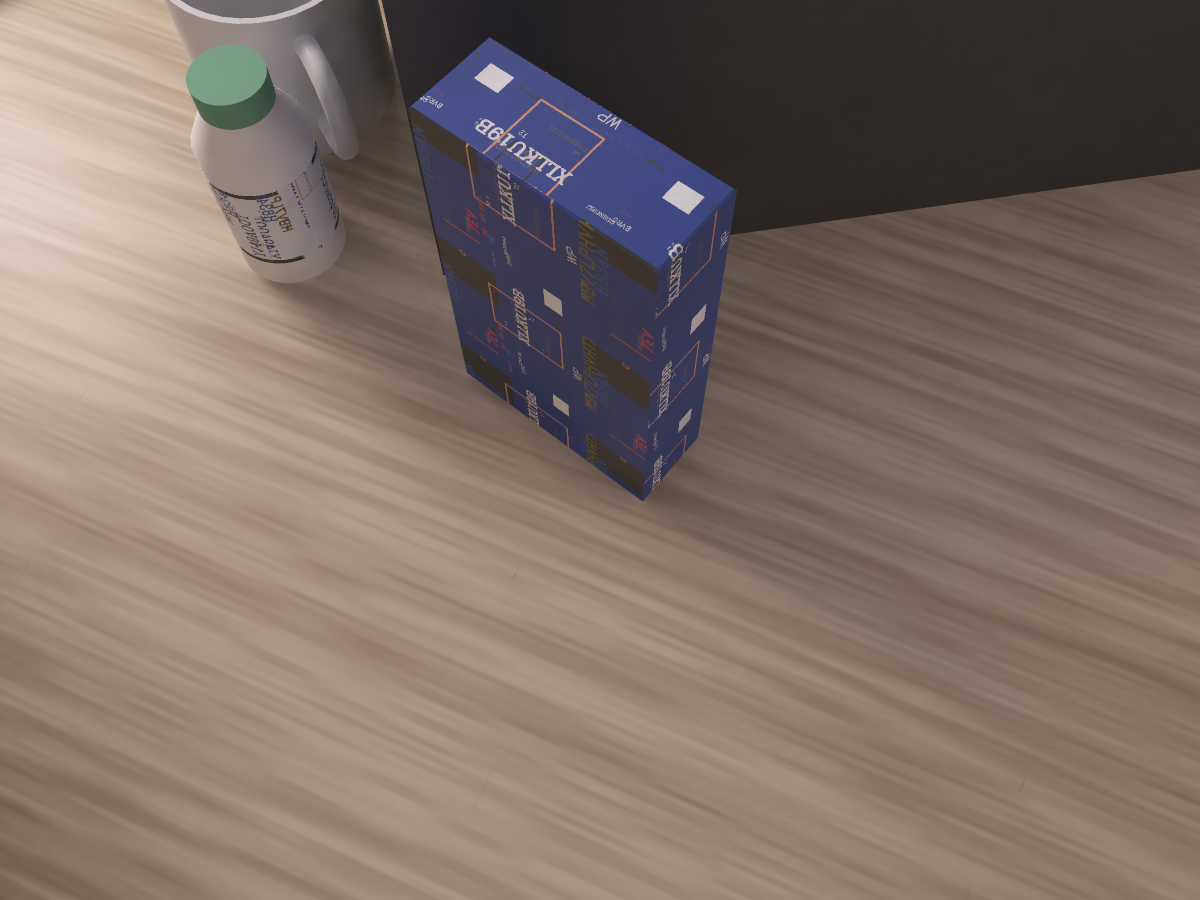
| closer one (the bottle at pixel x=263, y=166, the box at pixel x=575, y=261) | box |
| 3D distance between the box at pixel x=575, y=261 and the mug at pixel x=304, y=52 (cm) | 20.1 |
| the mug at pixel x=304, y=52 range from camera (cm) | 47.4 |
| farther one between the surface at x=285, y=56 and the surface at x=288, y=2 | surface at x=288, y=2 |
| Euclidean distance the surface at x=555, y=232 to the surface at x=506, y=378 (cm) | 12.8 |
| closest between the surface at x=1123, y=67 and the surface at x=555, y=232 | surface at x=555, y=232 |
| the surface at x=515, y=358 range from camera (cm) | 44.0 |
